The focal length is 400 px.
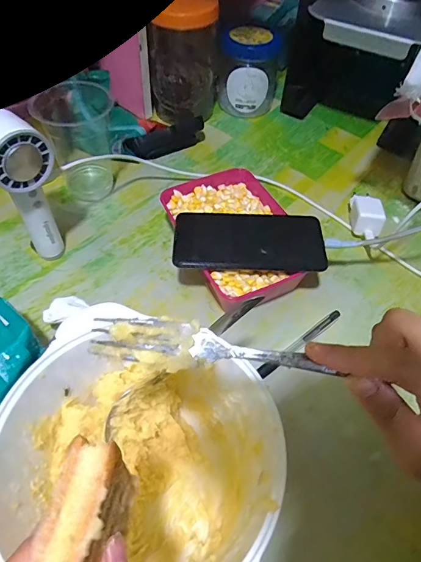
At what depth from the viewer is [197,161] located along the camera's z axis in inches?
23.28

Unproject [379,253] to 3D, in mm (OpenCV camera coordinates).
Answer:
(203, -33, 482)

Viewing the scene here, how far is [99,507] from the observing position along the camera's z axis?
14.6 cm

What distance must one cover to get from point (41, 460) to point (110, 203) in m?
0.33

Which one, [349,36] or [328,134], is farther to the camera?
[328,134]

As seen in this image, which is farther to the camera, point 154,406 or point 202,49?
point 202,49

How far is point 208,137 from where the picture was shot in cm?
62.5

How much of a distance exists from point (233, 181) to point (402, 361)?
1.151 feet

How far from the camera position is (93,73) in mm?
576

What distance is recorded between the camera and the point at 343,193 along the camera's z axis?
547 millimetres

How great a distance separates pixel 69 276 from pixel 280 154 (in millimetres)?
350

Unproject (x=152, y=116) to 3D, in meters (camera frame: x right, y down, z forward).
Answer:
(-0.093, -0.262, 0.639)

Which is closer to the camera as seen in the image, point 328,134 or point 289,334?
point 289,334

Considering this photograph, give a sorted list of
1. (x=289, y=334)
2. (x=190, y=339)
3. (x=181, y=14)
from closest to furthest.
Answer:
(x=190, y=339)
(x=289, y=334)
(x=181, y=14)

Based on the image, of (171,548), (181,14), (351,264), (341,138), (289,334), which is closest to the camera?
(171,548)

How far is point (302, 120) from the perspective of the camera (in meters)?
0.67

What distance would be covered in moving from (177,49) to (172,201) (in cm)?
25.2

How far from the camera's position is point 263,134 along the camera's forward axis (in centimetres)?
62.6

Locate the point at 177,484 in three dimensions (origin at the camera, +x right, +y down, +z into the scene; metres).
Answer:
(-0.027, 0.165, 0.325)

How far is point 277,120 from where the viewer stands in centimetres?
65.4

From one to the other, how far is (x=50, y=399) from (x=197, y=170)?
38.3 cm

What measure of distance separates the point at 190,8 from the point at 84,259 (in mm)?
364

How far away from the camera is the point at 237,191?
0.49 m
